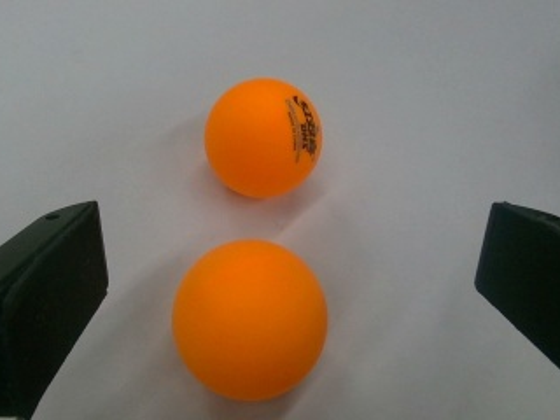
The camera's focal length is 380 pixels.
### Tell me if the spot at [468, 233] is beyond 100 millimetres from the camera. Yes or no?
yes

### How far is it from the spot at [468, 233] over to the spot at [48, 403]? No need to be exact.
approximately 153 millimetres

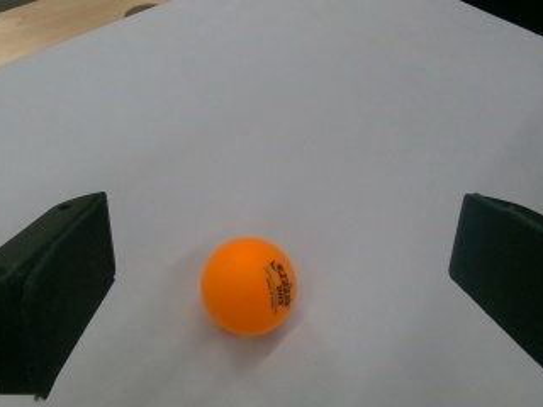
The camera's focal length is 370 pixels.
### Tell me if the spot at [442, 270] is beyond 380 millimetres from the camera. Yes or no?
no

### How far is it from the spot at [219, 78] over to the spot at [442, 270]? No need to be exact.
approximately 187 millimetres

